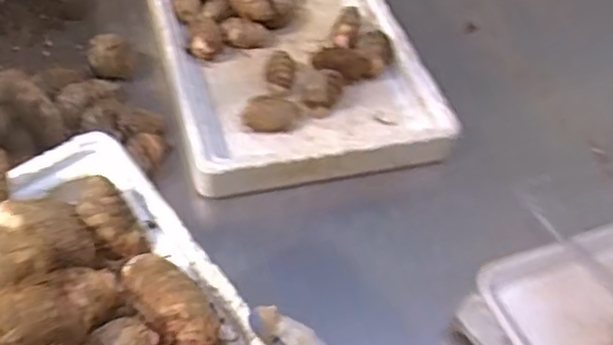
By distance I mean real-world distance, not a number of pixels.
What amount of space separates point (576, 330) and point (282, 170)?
30.9cm

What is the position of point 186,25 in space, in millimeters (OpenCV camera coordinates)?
(-158, -189, 831)

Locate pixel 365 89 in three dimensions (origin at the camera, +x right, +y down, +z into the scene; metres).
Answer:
(0.068, -0.103, 0.827)

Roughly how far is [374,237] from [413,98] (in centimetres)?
20.1

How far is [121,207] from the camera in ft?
1.324

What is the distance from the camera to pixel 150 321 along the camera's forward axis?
356 mm

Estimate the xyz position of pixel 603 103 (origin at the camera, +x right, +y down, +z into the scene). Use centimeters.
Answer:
(37.5, -8.9, 89.7)

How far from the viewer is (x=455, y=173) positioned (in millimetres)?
784

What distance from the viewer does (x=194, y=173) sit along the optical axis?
2.296ft

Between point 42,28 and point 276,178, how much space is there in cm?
42.1

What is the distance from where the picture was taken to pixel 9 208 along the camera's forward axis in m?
0.362

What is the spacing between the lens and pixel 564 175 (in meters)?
0.817

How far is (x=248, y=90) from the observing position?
2.681 feet

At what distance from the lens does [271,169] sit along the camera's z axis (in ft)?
2.266

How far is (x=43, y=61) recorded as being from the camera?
2.668ft
